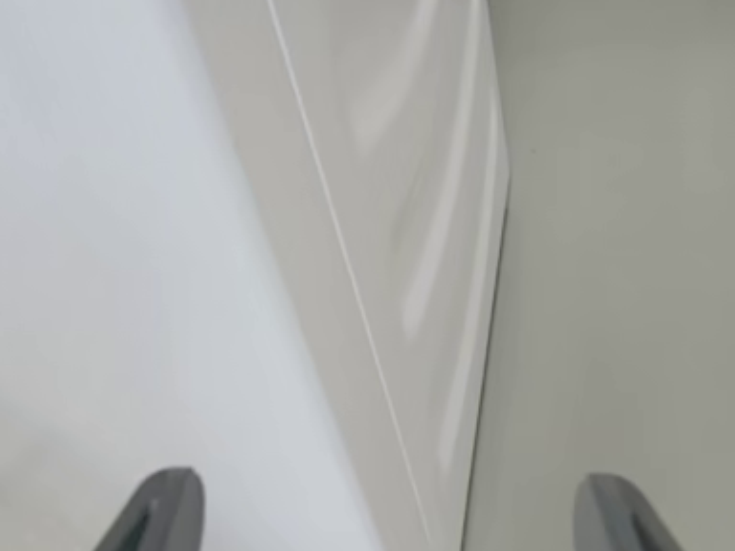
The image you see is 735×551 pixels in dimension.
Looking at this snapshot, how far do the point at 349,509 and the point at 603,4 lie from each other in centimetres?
66.4

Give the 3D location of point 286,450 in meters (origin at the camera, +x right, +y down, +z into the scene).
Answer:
(-0.025, 0.056, 0.298)

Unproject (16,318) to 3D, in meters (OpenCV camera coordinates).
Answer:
(-0.102, 0.013, 0.276)

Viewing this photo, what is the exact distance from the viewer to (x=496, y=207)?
61.5 centimetres

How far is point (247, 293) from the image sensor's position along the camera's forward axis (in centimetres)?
25.3

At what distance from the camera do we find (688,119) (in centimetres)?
69.8

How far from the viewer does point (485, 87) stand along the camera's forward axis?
575mm

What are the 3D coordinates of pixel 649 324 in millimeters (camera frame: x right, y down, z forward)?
(170, 30, 563)

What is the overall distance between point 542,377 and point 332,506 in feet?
0.869

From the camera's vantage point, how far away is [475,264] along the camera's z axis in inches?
21.19

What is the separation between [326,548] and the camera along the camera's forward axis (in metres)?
0.333

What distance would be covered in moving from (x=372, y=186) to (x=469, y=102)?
20.2cm

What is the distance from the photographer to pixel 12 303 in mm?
272

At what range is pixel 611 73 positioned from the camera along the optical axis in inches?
30.18

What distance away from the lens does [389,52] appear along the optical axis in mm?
361

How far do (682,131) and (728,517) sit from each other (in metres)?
0.326

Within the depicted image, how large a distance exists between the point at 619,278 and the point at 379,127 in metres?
0.299
